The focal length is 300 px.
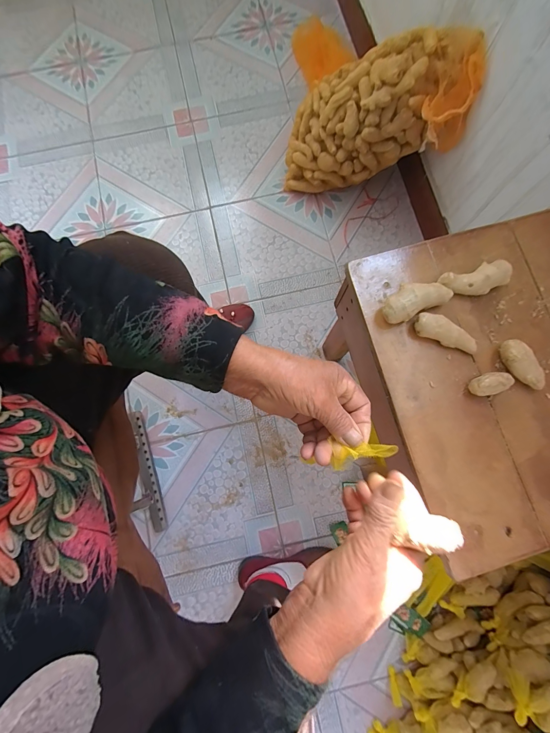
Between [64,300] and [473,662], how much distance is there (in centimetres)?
88.6

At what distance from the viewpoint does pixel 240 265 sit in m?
0.841

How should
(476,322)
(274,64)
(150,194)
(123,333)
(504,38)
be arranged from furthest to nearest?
(274,64) > (150,194) > (504,38) > (476,322) > (123,333)

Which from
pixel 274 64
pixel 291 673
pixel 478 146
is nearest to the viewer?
pixel 291 673

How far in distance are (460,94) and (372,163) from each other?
195 millimetres

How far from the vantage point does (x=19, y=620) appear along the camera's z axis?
18.1 cm

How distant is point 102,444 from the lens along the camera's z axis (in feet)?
1.425

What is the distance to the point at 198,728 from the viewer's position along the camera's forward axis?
20.8cm

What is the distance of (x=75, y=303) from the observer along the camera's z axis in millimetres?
242

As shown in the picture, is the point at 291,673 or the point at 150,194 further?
the point at 150,194

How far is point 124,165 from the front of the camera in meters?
0.961

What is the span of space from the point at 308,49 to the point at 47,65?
997 millimetres

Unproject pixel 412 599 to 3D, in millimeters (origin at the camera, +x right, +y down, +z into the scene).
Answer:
(297, 503, 653)

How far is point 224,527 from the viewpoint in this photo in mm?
708

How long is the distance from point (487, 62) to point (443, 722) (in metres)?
1.222

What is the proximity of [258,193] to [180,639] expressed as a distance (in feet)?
3.258

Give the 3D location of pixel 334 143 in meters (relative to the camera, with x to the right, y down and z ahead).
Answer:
(0.144, -0.540, 0.735)

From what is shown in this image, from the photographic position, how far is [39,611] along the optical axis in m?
0.192

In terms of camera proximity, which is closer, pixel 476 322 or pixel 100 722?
pixel 100 722

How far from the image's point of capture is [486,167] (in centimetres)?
60.5

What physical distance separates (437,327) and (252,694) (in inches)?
14.65

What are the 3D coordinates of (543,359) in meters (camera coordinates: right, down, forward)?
(0.335, -0.008, 0.378)

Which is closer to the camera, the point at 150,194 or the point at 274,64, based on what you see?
the point at 150,194
